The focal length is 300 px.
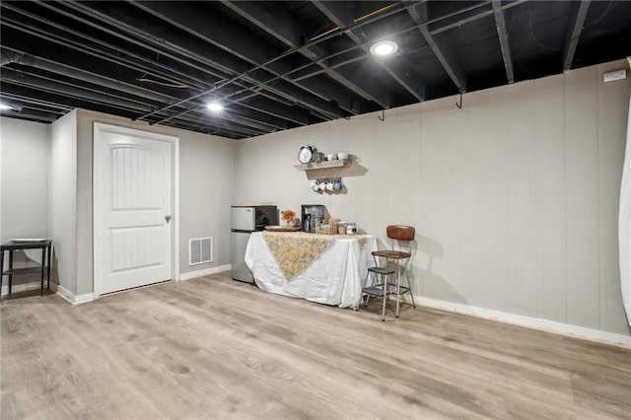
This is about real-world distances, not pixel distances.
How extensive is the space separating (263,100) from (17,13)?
213 cm

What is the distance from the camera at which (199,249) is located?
194 inches

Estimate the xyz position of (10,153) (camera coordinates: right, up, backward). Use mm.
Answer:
(-3991, 741, -3867)

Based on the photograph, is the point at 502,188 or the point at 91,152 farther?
the point at 91,152

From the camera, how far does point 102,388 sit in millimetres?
1895

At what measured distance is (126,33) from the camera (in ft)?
6.92

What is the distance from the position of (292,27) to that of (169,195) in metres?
3.37

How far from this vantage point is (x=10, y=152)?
3867mm

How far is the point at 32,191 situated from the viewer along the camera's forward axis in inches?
160

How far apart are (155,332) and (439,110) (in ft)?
12.1

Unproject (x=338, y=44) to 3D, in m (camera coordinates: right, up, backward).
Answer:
(0.18, 1.32, -2.36)

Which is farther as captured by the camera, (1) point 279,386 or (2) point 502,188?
(2) point 502,188

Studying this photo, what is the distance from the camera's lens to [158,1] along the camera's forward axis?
1.77 m

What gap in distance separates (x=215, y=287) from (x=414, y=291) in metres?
2.72

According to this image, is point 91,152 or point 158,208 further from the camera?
point 158,208

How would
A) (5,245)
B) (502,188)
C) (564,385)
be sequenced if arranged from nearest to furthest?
(564,385) → (502,188) → (5,245)

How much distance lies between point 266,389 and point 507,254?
257 centimetres

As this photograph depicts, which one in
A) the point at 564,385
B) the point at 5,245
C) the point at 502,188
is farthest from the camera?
the point at 5,245

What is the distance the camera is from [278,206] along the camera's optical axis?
4.84 meters

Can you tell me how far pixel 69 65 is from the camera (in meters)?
2.47

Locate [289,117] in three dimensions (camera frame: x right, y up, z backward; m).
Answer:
(-0.35, 1.24, -3.98)

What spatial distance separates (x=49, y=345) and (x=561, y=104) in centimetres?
492

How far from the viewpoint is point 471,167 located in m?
3.14
